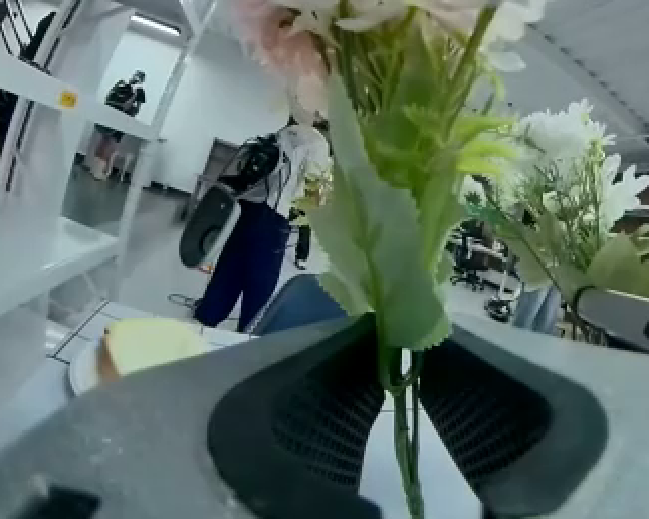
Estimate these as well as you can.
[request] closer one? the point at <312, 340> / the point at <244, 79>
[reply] Should be the point at <312, 340>.
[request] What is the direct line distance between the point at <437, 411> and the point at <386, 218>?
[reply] roughly 0.08 m
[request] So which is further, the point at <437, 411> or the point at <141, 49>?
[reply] The point at <141, 49> is farther.
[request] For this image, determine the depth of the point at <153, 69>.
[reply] Approximately 3.87 m.
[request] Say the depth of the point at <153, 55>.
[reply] The point at <153, 55> sits about 3.79 m away.
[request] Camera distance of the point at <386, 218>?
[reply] 0.08 m.
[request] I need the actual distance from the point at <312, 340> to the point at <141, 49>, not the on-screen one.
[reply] Around 5.51 m.
